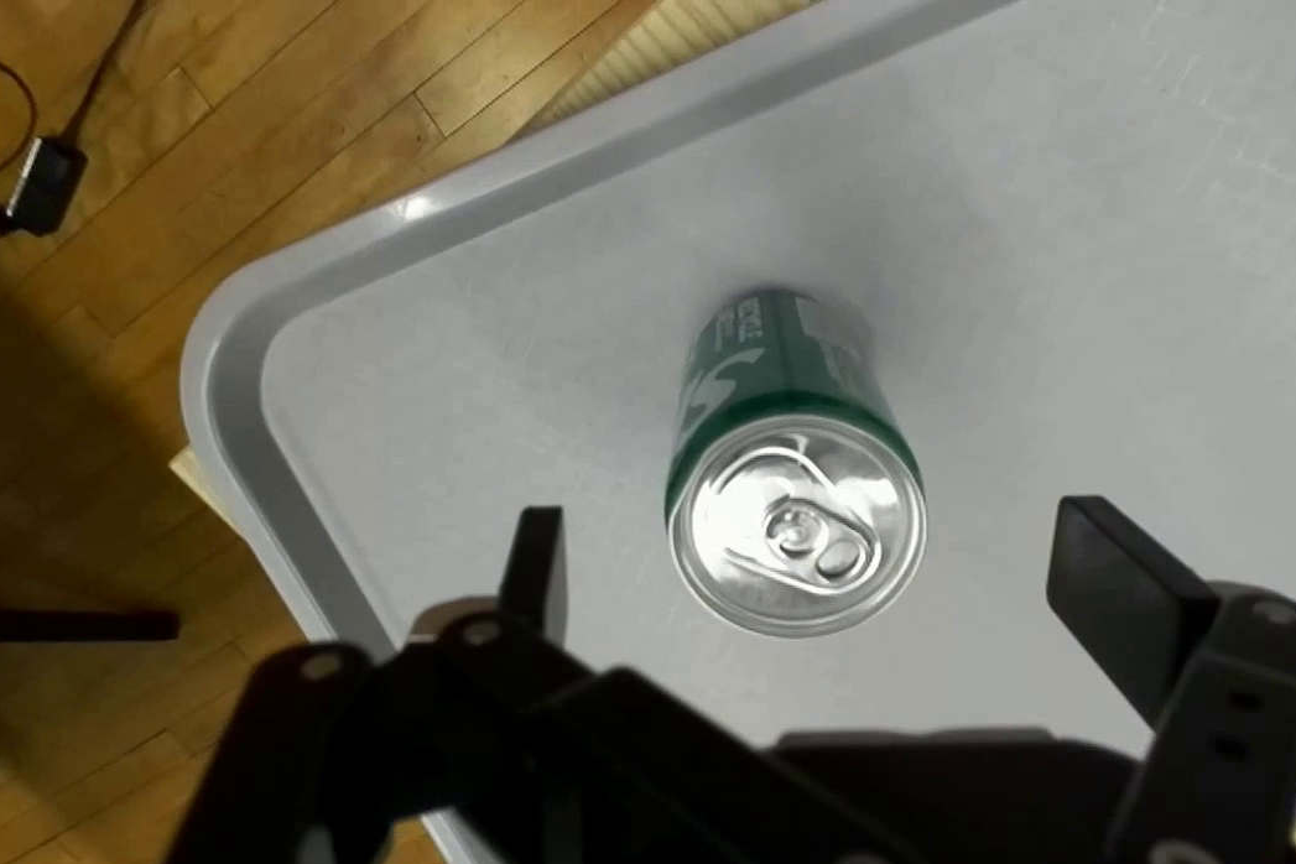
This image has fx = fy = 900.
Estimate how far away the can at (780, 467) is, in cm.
18.8
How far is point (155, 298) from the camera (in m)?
1.084
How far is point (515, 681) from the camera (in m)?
0.103
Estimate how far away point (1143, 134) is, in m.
0.249
